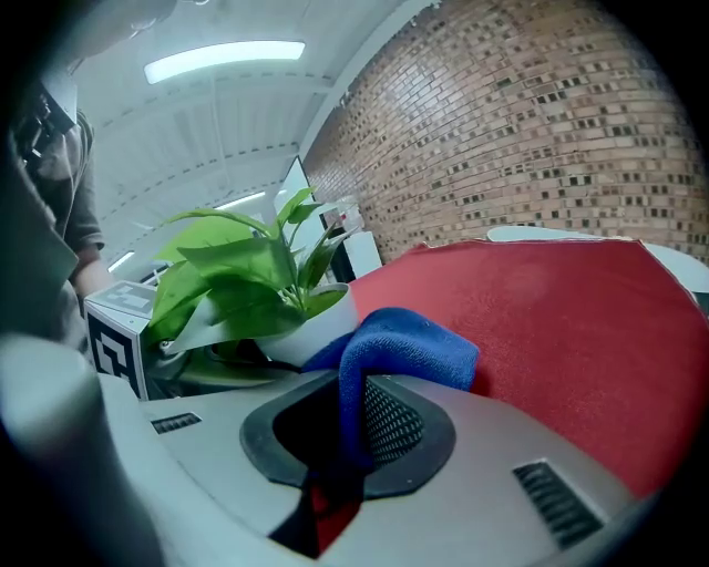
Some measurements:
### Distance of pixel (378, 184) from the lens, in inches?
70.4 in

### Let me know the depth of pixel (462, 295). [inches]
8.6 in

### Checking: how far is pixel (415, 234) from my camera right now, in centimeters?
169.7 cm

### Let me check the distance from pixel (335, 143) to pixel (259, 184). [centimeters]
311.6 cm

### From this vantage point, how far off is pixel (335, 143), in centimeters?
199.9 cm

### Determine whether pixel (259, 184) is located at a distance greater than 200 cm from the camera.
Yes

